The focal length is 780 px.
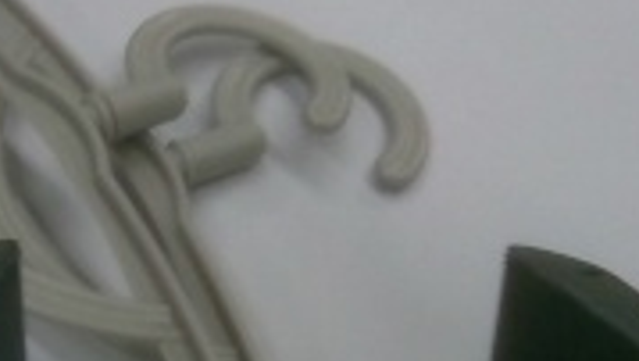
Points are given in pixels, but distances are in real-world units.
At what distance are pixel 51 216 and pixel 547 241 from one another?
0.137 metres

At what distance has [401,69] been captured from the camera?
25.9 centimetres

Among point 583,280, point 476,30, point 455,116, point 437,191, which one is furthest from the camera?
point 476,30

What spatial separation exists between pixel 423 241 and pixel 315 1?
0.097m

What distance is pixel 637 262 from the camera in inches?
9.14

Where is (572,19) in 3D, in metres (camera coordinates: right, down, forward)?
(0.087, -0.055, 0.295)

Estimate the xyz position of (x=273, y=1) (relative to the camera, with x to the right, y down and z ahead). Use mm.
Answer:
(-17, -60, 266)

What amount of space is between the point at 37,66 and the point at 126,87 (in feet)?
0.109

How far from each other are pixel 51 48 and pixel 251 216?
7.7 cm

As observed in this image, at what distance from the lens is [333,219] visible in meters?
0.216

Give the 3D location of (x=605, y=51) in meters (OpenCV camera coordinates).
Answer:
(0.095, -0.043, 0.287)

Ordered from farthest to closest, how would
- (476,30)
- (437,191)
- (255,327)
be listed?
(476,30) → (437,191) → (255,327)

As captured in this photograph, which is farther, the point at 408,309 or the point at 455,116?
the point at 455,116

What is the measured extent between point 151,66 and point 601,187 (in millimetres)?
138

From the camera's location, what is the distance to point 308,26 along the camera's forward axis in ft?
0.862

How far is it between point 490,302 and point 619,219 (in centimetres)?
5.4

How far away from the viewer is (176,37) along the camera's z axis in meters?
0.241

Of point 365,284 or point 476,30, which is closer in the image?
point 365,284

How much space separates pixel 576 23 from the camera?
294 mm

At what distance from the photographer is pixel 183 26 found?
0.799 feet

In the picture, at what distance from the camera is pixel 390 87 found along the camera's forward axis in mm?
248

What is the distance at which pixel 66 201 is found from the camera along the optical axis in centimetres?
19.8
